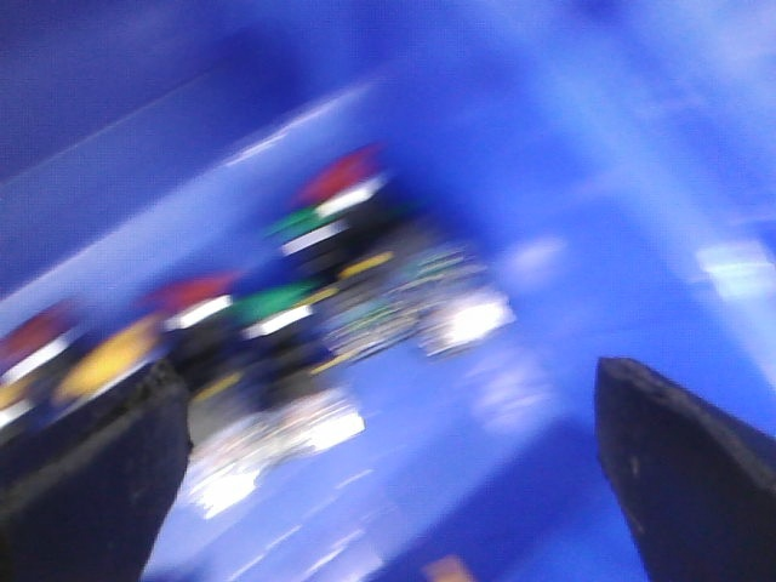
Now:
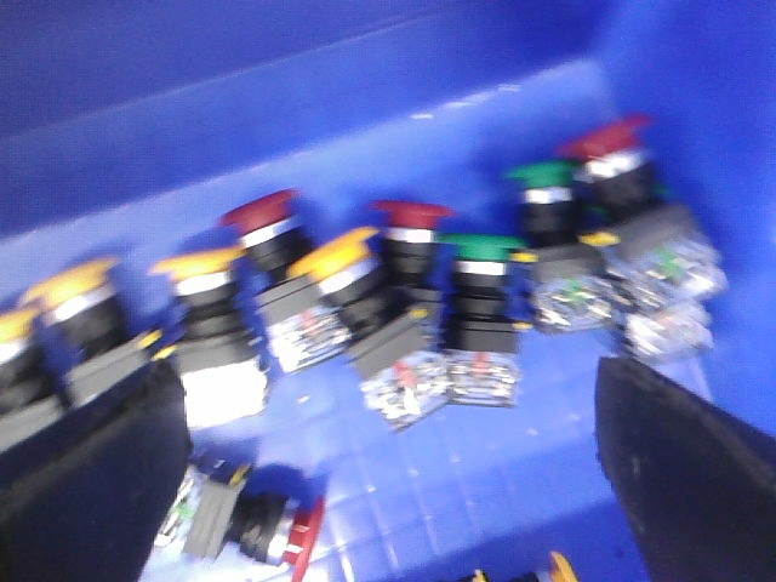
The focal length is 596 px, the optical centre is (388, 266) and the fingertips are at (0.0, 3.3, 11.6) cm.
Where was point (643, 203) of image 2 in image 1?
[388, 223]
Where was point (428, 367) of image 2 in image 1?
[255, 429]
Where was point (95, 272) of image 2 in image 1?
out of view
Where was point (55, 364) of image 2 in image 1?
out of view
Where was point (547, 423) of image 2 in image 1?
[406, 431]
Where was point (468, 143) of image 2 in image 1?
[236, 206]
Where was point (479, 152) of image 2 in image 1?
[247, 211]
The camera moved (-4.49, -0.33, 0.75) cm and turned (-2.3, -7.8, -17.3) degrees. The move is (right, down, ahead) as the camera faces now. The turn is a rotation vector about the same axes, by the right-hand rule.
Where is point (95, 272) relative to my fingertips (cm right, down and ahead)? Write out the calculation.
Same point in image 1: out of view, so can't triangulate
Estimated depth ≈ 25.5 cm
Right of the camera = (x − centre x) × depth / focal length = (95 − 388) × 25.5 / 596 = -12.5 cm
Down from the camera = (y − centre y) × depth / focal length = (272 − 266) × 25.5 / 596 = 0.3 cm
From the fingertips = (right, down, depth) − fingertips = (-12.5, 0.3, 25.5) − (0.0, 3.3, 11.6) = (-12.5, -3.0, 13.9) cm
Would closing now pinch that exact spot? no
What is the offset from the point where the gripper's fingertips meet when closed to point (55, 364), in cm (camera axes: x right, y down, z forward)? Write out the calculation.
Same point in image 1: out of view, so can't triangulate
Estimated depth ≈ 26.6 cm
Right of the camera ≈ -14.7 cm
Down from the camera ≈ 4.3 cm
From the fingertips = (right, down, depth) − fingertips = (-14.7, 4.3, 26.6) − (0.0, 3.3, 11.6) = (-14.7, 1.0, 15.0) cm
Would closing now pinch that exact spot? no
